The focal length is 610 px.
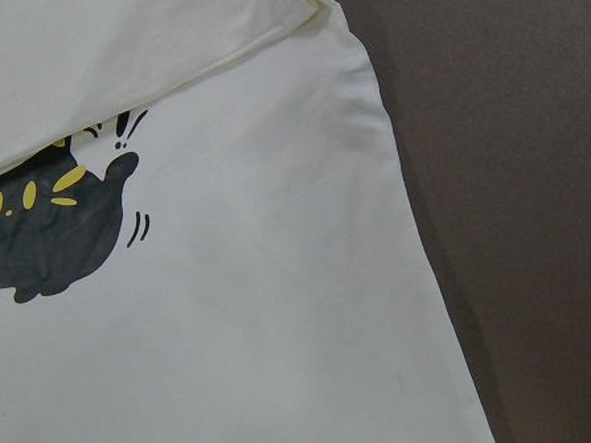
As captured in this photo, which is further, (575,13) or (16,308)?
(16,308)

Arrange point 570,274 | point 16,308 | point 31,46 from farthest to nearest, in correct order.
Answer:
1. point 31,46
2. point 16,308
3. point 570,274

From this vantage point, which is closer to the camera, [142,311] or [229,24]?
[142,311]

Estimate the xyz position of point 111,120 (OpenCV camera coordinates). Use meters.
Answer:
(-0.117, -0.064, 0.405)

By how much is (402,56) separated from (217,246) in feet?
0.463

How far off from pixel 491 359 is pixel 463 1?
0.597 feet

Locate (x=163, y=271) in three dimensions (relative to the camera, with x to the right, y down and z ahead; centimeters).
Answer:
(-7.3, 2.8, 34.5)

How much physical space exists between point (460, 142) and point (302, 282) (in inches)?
4.08

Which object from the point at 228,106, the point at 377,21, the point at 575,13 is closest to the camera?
the point at 575,13

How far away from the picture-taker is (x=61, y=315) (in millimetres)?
370

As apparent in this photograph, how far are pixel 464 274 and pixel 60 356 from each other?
23.7 cm

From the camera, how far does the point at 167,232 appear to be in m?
0.353

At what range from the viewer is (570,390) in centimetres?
23.7

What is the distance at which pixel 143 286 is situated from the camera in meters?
0.349

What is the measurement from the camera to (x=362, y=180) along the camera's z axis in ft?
1.015

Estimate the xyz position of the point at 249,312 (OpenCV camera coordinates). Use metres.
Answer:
(-0.024, 0.047, 0.314)

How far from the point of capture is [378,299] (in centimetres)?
28.5

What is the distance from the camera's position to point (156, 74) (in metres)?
0.395

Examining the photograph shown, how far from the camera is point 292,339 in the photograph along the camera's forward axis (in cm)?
29.8

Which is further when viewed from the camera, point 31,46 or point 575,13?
point 31,46

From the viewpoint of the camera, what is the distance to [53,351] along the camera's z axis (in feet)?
1.197

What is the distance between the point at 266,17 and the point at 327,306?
0.181 meters

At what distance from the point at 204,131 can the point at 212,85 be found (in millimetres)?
30
